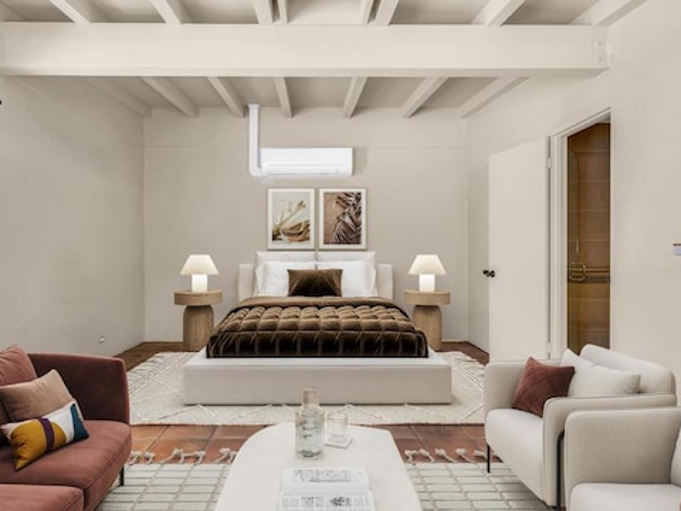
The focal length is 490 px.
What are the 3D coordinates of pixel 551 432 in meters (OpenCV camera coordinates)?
(0.81, 0.68, 1.93)

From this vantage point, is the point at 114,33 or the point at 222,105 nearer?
the point at 114,33

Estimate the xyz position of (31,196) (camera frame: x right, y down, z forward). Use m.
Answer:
(-2.40, -0.46, 3.70)

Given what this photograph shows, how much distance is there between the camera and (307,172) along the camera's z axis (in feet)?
19.3

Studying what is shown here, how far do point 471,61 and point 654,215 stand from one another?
1.55 m

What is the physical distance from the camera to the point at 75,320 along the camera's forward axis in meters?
4.36

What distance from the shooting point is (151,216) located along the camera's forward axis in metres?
5.94

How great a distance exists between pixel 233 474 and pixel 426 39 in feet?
9.96

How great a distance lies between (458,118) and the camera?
19.9 ft

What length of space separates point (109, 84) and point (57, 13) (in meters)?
1.43

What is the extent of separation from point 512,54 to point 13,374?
11.7ft

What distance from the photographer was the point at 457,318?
20.2 feet

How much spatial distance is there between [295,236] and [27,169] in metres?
3.03

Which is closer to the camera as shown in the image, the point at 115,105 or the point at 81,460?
the point at 81,460

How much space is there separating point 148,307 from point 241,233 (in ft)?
4.84

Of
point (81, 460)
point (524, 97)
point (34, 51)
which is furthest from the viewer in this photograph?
point (524, 97)

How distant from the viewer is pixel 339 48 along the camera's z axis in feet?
11.3

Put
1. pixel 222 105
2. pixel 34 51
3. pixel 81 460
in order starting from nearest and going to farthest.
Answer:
pixel 81 460 → pixel 34 51 → pixel 222 105

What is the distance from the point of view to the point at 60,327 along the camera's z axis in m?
4.10

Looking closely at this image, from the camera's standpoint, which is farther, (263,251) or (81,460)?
(263,251)

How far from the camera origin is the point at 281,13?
3.29m

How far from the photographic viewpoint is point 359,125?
6028 mm

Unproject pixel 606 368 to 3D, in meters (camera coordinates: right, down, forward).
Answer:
(1.20, 0.51, 2.27)
